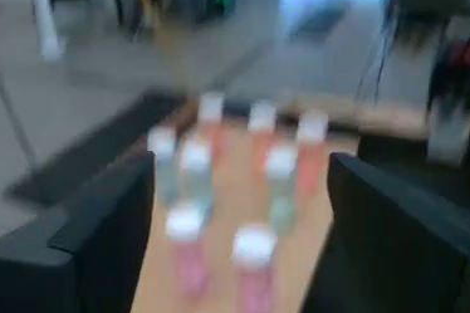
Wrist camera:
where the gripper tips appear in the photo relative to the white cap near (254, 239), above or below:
above
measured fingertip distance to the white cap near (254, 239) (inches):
6.5
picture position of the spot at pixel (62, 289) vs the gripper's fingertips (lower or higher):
lower
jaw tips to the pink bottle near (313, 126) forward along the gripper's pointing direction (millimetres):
261
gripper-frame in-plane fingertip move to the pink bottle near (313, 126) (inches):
3.8 right, then 3.8 down
